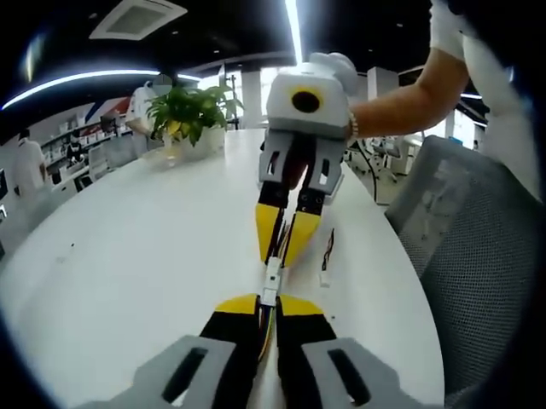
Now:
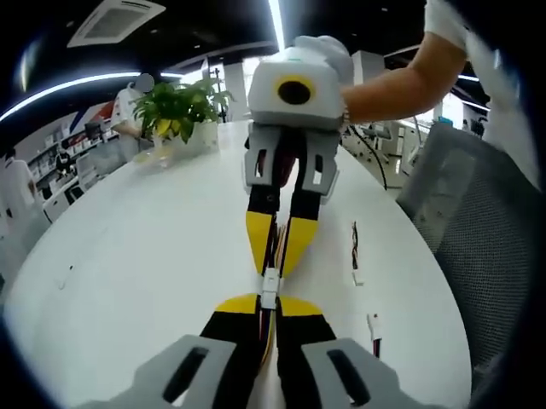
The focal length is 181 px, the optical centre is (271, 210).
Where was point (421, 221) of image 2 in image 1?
[407, 235]
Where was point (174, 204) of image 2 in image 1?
[175, 199]
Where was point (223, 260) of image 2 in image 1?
[207, 250]
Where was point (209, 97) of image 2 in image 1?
[219, 104]
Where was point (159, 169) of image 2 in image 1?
[166, 168]
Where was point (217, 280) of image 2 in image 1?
[198, 266]
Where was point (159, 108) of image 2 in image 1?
[172, 110]
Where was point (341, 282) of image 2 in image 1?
[309, 281]
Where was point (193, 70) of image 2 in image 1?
[210, 74]
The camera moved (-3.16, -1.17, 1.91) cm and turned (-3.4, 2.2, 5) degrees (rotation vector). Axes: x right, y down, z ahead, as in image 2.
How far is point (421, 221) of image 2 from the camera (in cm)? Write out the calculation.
Same point in image 1: (407, 235)
Lens distortion: too large to triangulate
Depth by eye ≈ 22.5 cm
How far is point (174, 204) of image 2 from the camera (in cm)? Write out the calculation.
Same point in image 1: (175, 199)
Lens distortion: too large to triangulate
Depth by eye ≈ 31.9 cm
